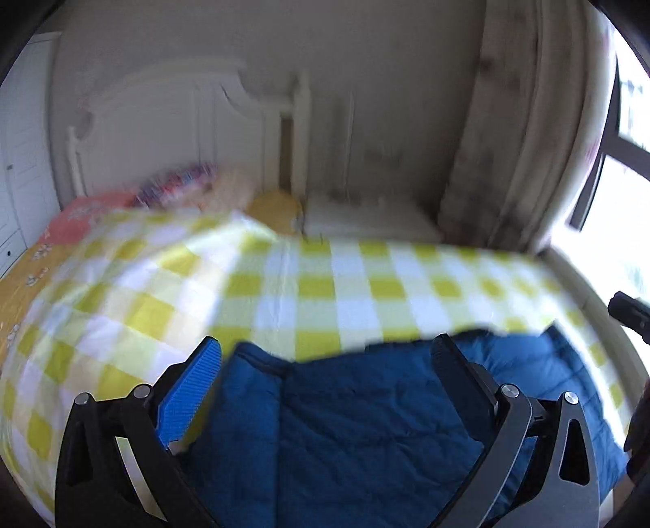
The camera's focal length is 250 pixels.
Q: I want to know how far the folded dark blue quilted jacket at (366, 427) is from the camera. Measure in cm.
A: 19.9 centimeters
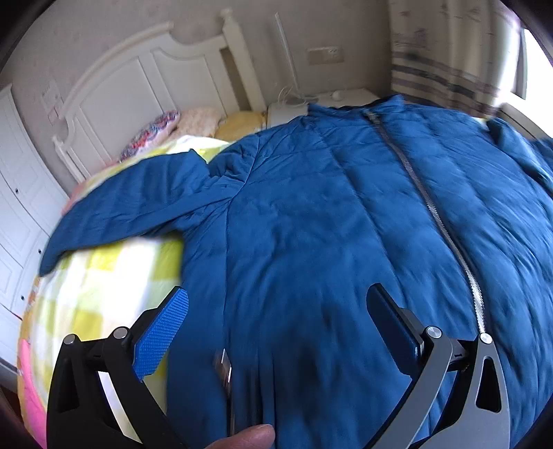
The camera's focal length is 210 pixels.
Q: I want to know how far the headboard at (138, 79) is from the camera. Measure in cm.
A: 73.5 centimeters
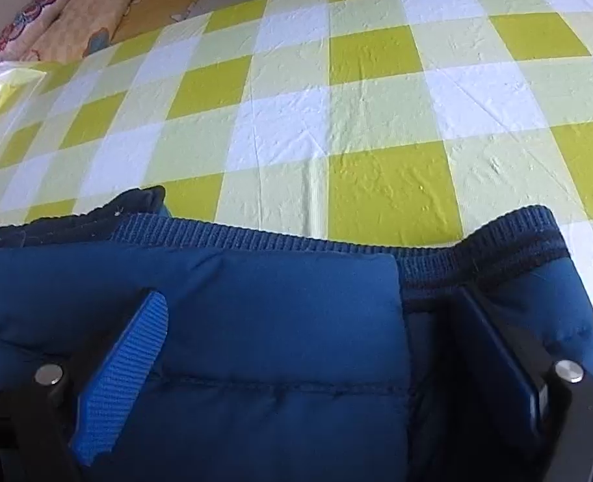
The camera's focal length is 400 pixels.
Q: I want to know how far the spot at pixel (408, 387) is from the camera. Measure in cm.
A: 11.3 centimeters
